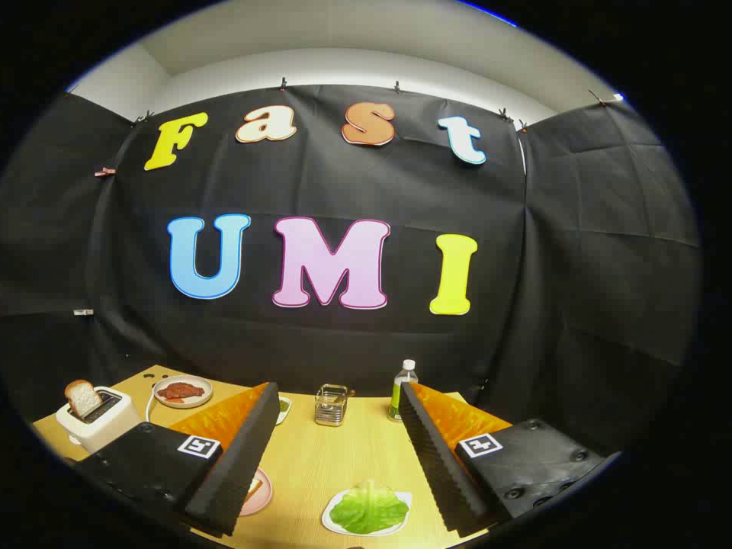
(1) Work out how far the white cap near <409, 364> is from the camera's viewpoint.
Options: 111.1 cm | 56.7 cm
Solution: 56.7 cm
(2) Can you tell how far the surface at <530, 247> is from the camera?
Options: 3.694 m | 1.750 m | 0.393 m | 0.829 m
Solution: 0.829 m
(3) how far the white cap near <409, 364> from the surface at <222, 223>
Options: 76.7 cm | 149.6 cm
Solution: 76.7 cm
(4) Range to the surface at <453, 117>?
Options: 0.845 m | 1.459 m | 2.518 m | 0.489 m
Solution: 0.845 m
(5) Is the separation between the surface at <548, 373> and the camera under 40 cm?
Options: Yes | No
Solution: No
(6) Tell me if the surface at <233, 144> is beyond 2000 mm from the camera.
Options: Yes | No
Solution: No
